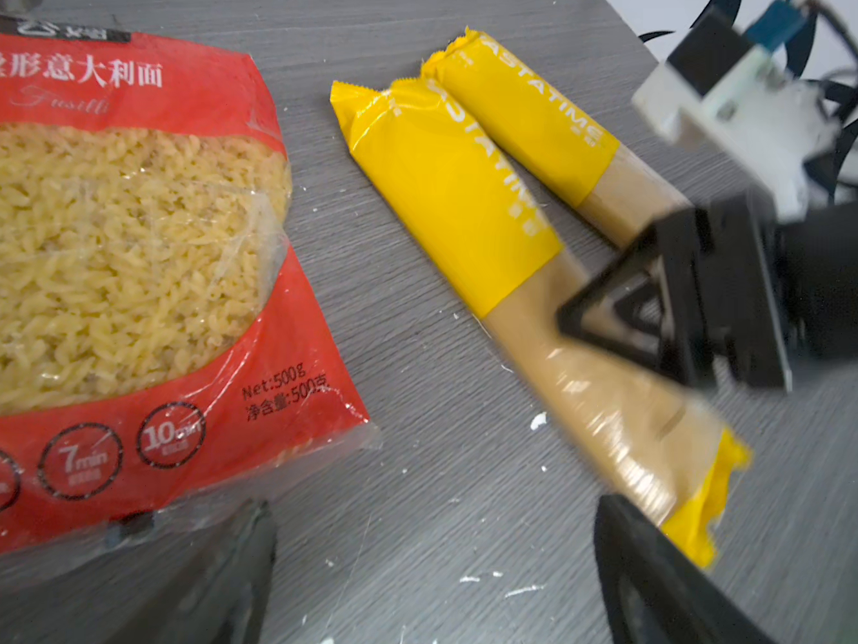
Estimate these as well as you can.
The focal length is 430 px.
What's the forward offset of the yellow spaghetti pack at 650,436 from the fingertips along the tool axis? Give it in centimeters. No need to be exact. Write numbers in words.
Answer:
Ten centimetres.
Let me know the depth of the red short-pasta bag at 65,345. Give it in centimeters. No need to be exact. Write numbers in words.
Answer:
Fifteen centimetres.
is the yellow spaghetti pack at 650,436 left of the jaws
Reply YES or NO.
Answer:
NO.
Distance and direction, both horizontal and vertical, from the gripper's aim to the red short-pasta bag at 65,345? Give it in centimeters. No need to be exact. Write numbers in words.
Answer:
Left by twelve centimetres, up by zero centimetres.
